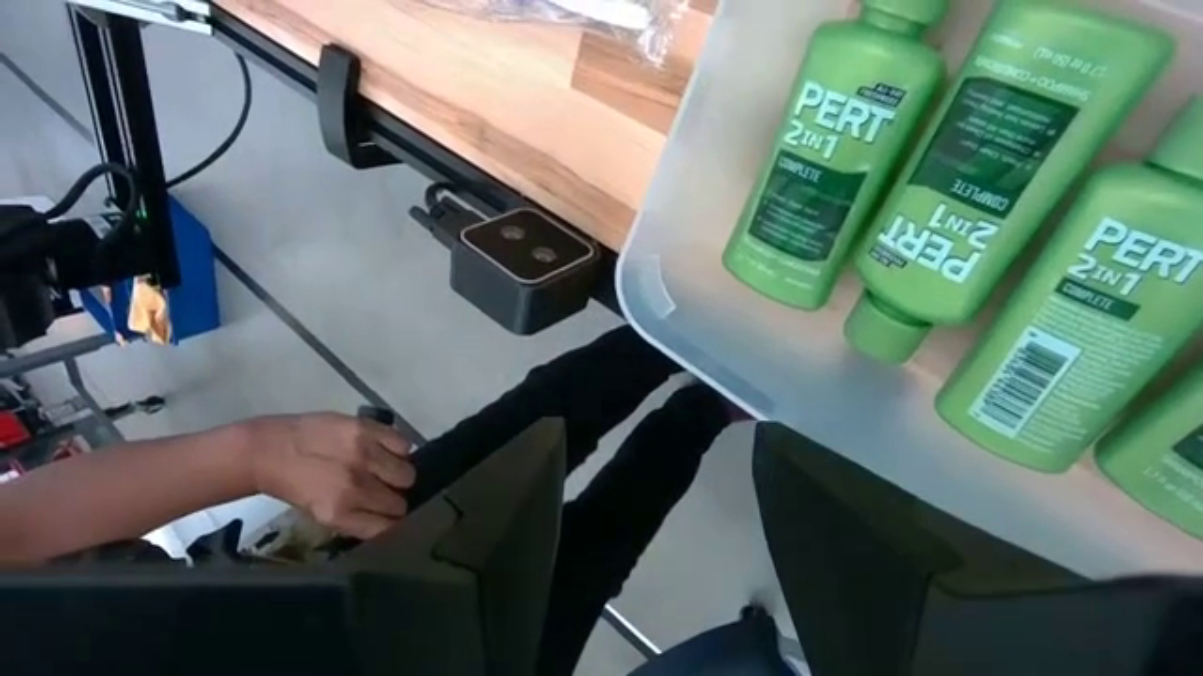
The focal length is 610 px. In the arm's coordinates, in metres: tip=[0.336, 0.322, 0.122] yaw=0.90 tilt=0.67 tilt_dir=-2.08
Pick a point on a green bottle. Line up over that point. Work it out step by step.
Green bottle: pixel (1100, 316)
Where the gripper would land: (854, 280)
Gap right in the image: about 0.059 m
Gap up in the image: about 0.006 m, ignoring height (the point only appears below the landing spot because of the viewpoint)
Image right, in the arm's axes = (cos(yaw), sin(yaw)) = (cos(0.90), sin(0.90)) = (0.622, 0.783)
Image up, in the arm's axes = (-sin(yaw), cos(yaw)) = (-0.783, 0.622)
Move = gap right * image right + gap up * image up = 0.059 * (0.622, 0.783) + 0.006 * (-0.783, 0.622) = (0.032, 0.050) m
New position = tip + move = (0.336, 0.322) + (0.032, 0.050) = (0.368, 0.372) m
Distance to move = sqrt(0.032^2 + 0.050^2) = 0.059 m
Lined up before moving (within 0.02 m)? 0.059 >= 0.02, so no
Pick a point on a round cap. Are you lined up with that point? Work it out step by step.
Round cap: pixel (884, 335)
Where the gripper would land: (854, 280)
Gap right in the image: about 0.011 m
Gap up in the image: about -0.014 m
Image right, in the arm's axes = (cos(yaw), sin(yaw)) = (cos(0.90), sin(0.90)) = (0.622, 0.783)
Image up, in the arm's axes = (-sin(yaw), cos(yaw)) = (-0.783, 0.622)
Move = gap right * image right + gap up * image up = 0.011 * (0.622, 0.783) + (-0.014) * (-0.783, 0.622) = (0.018, 0.000) m
New position = tip + move = (0.336, 0.322) + (0.018, 0.000) = (0.354, 0.322) m
Distance to move = sqrt(0.018^2 + 0.000^2) = 0.018 m
Lined up (within 0.02 m)? 0.018 < 0.02, so yes
